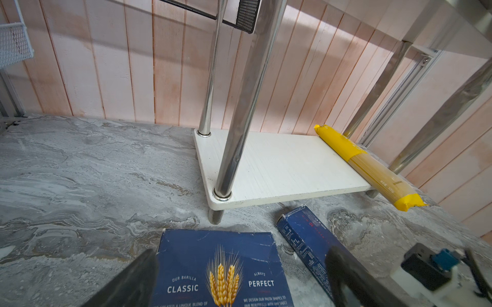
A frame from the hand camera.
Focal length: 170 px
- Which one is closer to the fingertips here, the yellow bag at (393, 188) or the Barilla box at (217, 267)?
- the Barilla box
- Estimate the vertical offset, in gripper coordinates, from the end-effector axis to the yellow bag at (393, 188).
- 13.0 cm down
